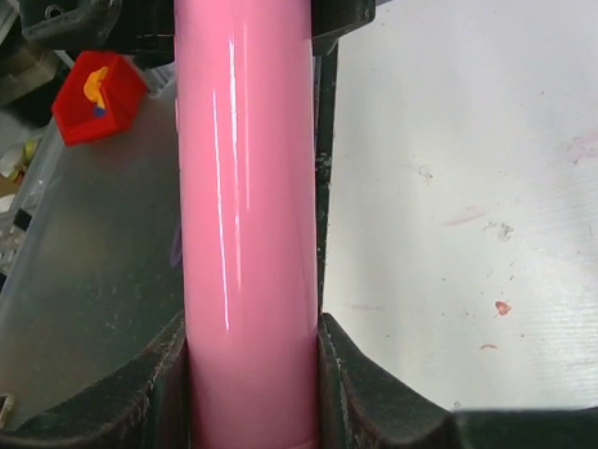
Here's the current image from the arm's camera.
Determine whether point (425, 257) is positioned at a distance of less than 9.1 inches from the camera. No
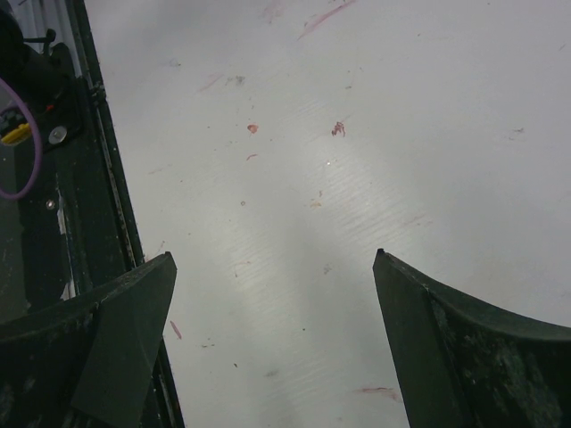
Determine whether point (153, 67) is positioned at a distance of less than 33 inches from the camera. Yes
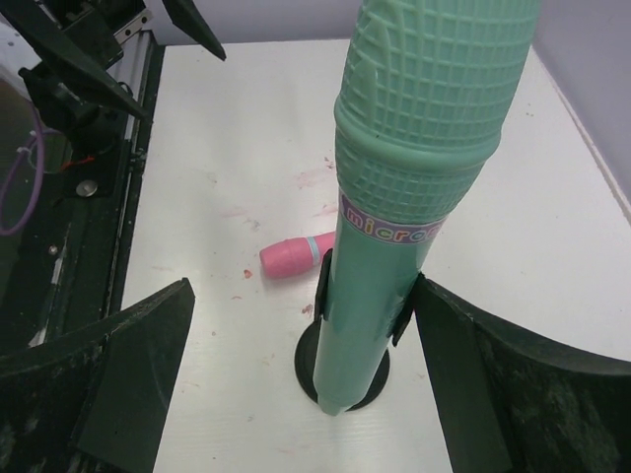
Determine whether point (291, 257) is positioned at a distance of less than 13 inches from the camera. No
